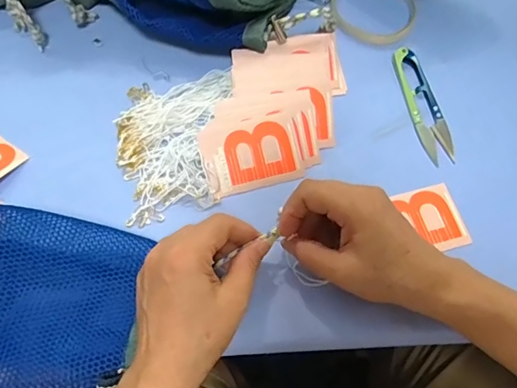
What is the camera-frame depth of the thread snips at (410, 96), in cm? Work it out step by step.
Edges: (403, 47), (453, 162)
Physical size parallel to the image plane ≈ 11.3 cm
Size in the image = sqrt((453 - 403)^2 + (162 - 47)^2) = 125 px
Focal length ≈ 450 px
Distance = focal length * physical size / size in the image = 450 * 11.3 / 125 = 40.7 cm
